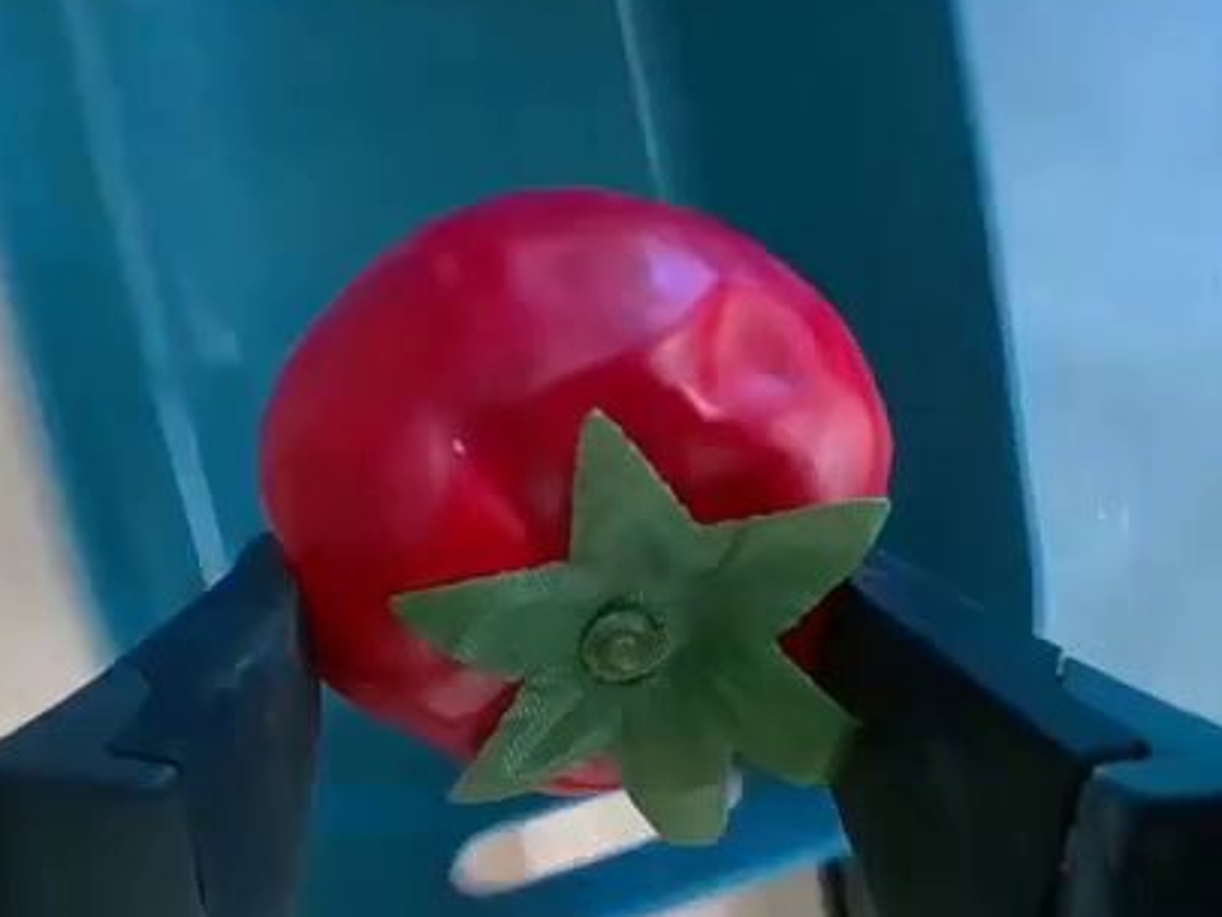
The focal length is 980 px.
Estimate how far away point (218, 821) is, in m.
0.063
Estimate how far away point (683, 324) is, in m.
0.083
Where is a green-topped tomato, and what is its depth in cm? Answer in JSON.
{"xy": [580, 438], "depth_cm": 8.1}
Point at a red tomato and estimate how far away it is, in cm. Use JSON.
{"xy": [574, 300], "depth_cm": 8.3}
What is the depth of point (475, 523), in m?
0.084
